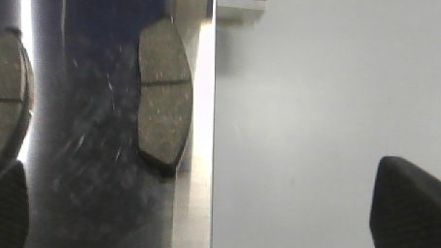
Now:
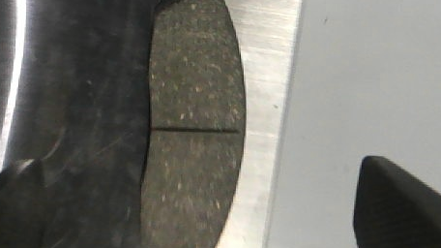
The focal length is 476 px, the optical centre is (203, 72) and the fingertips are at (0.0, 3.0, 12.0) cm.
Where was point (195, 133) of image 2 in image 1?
[165, 83]
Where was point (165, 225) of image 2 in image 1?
[152, 132]
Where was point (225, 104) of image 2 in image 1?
[179, 68]
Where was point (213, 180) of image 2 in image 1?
[176, 106]
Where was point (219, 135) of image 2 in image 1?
[177, 83]
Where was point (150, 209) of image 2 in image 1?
[143, 125]
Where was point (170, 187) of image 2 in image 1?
[153, 112]
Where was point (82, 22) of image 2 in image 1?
[102, 46]
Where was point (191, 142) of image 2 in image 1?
[163, 88]
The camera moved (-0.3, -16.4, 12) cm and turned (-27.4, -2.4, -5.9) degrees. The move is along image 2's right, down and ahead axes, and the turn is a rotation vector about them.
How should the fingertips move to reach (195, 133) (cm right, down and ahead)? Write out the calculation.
In image 1: (165, 83)
Lens distortion: small
Without the rotation = (165, 83) rotated by (27.4, 2.4, 5.9) degrees = (194, -164)
Disparity in y = -164 - 133 = -297 px
Pixels from centre = -164 - 72 = -236 px
Depth = (focal length * move down - pixels from centre * move ahead) / disparity = (476 * (-16.4) - (-236) * 12) / (-297) = (-7806.4 - (-2832)) / (-297) = -4974.4 / (-297) = 16.7 cm
Right of the camera = (x - centre x) * depth / focal length = (195 - 203) * 16.7 / 476 = -0.3 cm
Down from the camera = (y - centre y) * depth / focal length = (133 - 72) * 16.7 / 476 = 2.1 cm
From the fingertips = (right, down, depth) - fingertips = (-0.3, 2.1, 16.7) - (0.0, 3.0, 12.0) = (-0.3, -0.9, 4.7) cm
If I closed now, would that point be between the fingertips? no
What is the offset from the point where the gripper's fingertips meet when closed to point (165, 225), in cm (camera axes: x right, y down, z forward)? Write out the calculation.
In image 1: (152, 132)
Lens distortion: small
Without the rotation = (152, 132) rotated by (27.4, 2.4, 5.9) degrees = (176, -108)
Disparity in y = -108 - 225 = -333 px
Pixels from centre = -108 - 72 = -180 px
Depth = (focal length * move down - pixels from centre * move ahead) / disparity = (476 * (-16.4) - (-180) * 12) / (-333) = (-7806.4 - (-2160)) / (-333) = -5646.4 / (-333) = 17.0 cm
Right of the camera = (x - centre x) * depth / focal length = (165 - 203) * 17.0 / 476 = -1.4 cm
Down from the camera = (y - centre y) * depth / focal length = (225 - 72) * 17.0 / 476 = 5.5 cm
From the fingertips = (right, down, depth) - fingertips = (-1.4, 5.5, 17.0) - (0.0, 3.0, 12.0) = (-1.4, 2.5, 5.0) cm
If I closed now, would that point be between the fingertips? no
